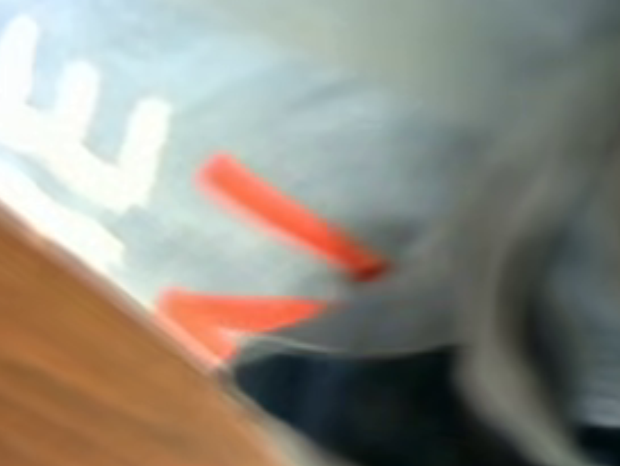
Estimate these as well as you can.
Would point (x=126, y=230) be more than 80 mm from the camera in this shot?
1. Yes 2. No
1
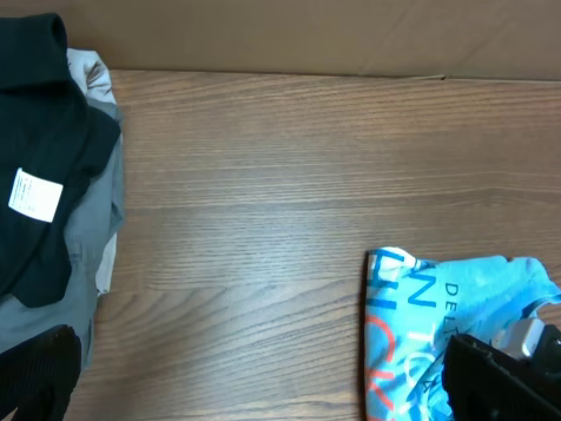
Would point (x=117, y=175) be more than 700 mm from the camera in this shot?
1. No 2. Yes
1
